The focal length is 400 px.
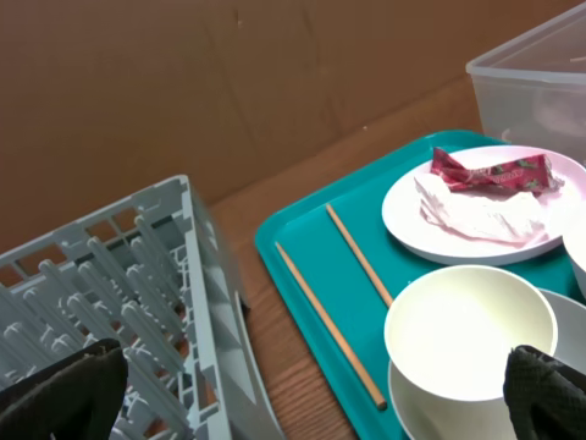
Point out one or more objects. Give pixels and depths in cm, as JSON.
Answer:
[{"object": "paper scrap", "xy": [481, 219], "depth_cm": 34.7}]

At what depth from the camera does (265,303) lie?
385 mm

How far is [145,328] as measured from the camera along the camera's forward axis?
303 millimetres

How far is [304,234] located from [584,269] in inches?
11.02

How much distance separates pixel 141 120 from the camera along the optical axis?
1.788 ft

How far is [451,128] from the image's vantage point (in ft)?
1.799

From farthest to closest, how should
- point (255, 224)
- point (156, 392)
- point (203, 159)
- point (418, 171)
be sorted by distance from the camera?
point (203, 159) → point (255, 224) → point (418, 171) → point (156, 392)

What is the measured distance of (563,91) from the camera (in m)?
0.341

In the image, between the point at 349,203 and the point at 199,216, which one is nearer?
the point at 199,216

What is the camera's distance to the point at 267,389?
302 mm

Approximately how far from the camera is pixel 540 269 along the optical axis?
0.965ft

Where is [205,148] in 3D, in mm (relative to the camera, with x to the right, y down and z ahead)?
(-127, -105, 591)

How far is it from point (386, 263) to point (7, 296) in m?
0.412

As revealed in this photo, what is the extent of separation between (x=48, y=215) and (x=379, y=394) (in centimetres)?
50.0

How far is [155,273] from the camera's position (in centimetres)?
42.5

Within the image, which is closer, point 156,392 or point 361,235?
point 156,392

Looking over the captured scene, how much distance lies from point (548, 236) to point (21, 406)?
1.135 ft

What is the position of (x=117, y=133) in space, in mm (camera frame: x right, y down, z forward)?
(-232, -115, 541)
